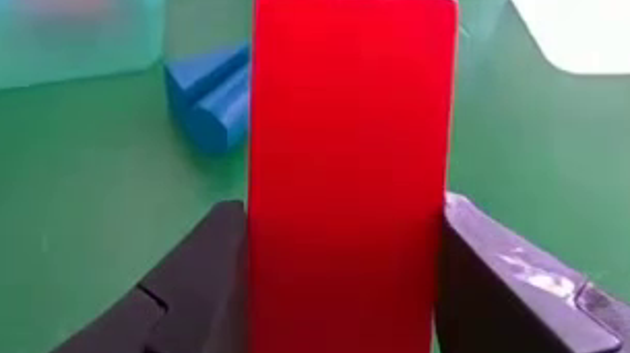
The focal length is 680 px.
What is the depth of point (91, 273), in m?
0.294
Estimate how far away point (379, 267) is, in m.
0.096
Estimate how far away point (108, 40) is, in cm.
38.9
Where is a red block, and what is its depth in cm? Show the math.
Pixel: (350, 46)
Endpoints: (248, 195), (442, 203)
Size in pixels = √((442 - 248)² + (203 - 195)²) = 194 px
Physical size ≈ 2.7 cm
Depth = focal length · physical size / size in pixels = 680 · 2.7 / 194 = 9.5 cm
